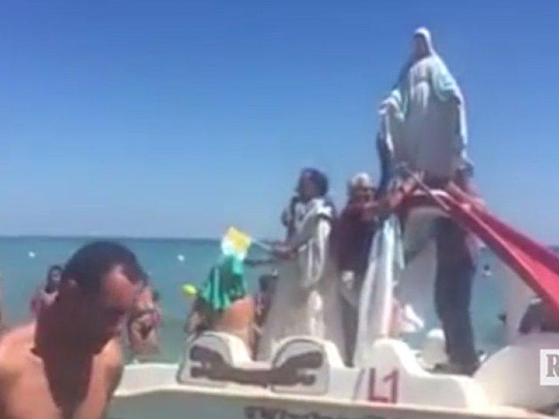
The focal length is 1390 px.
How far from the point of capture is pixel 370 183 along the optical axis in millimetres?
7705

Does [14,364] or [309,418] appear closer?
[14,364]

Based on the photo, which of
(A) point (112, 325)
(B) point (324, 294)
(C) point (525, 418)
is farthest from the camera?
(B) point (324, 294)

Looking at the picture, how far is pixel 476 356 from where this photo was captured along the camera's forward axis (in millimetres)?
7594

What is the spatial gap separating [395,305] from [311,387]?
2.16 feet

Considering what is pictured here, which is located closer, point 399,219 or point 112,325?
point 112,325

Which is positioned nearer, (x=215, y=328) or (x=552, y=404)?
(x=552, y=404)

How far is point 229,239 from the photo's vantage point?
8599 millimetres

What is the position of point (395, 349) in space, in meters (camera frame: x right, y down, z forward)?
(0.59, 0.71, 7.06)

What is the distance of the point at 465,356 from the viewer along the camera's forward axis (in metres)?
7.57

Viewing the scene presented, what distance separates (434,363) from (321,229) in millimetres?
1048

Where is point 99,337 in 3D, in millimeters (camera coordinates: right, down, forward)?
(-390, 278, 2998)

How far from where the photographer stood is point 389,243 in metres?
7.50

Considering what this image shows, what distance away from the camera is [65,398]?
3.14 metres

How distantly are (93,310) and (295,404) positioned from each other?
4.47m

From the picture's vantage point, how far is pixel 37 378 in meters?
3.06

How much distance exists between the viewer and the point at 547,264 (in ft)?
22.6

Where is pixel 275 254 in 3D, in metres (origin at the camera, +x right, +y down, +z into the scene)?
(-0.02, 0.26, 7.88)

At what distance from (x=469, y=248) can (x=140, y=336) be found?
6.94 m

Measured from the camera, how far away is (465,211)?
23.5 ft

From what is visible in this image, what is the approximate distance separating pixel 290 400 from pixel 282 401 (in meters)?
0.05

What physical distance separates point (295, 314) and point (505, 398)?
150 cm

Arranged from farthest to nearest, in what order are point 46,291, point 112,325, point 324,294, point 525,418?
point 46,291 > point 324,294 > point 525,418 > point 112,325
